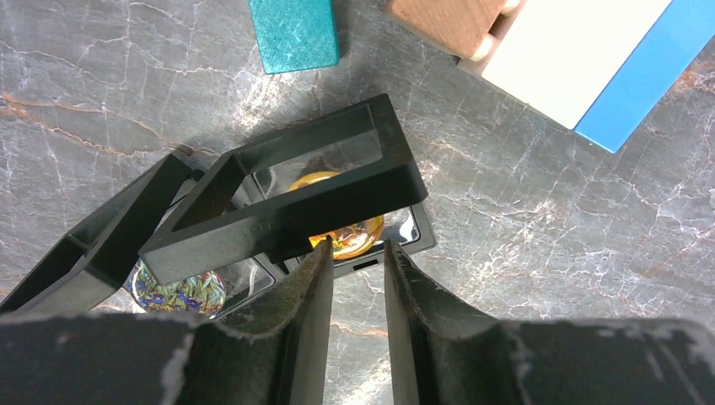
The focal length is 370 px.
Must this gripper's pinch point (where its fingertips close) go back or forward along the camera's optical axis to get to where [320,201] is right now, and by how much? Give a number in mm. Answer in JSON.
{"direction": "back", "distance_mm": 58}

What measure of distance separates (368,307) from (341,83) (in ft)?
0.381

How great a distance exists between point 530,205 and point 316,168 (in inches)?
3.99

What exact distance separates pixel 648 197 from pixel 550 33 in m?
0.111

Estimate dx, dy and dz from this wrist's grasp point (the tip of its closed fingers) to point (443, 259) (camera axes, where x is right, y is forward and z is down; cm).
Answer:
(4.2, 3.4, 0.9)

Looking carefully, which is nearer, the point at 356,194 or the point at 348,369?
the point at 356,194

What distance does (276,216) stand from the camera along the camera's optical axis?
0.093m

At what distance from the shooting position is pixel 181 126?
151mm

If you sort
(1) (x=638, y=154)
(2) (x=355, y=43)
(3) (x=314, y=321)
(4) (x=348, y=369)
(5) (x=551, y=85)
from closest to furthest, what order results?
(3) (x=314, y=321)
(5) (x=551, y=85)
(2) (x=355, y=43)
(1) (x=638, y=154)
(4) (x=348, y=369)

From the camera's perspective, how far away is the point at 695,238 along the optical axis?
0.595 ft

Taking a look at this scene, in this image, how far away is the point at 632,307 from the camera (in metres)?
0.201

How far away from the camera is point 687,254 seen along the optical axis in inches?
7.32

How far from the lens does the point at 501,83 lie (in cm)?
11.6

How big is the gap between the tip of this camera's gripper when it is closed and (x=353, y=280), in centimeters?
4.4

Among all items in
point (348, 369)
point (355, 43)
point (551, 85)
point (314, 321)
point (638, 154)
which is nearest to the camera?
point (314, 321)

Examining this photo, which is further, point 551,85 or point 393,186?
point 551,85

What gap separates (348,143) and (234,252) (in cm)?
7.4

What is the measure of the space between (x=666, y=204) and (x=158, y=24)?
234 millimetres

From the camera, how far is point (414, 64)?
0.143 metres

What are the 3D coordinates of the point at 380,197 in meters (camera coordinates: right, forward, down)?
(0.004, 0.091, -0.001)

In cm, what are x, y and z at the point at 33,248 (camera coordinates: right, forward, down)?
(-16.0, 17.4, 2.2)

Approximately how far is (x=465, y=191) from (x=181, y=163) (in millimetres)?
123

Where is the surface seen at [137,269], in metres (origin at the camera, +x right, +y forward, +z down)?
(-0.102, 0.164, 0.030)

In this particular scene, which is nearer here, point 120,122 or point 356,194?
point 356,194

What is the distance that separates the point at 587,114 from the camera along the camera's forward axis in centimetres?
12.1

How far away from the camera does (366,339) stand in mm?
206

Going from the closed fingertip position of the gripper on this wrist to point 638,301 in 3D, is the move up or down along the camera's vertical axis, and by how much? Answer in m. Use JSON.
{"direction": "down", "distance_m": 0.035}
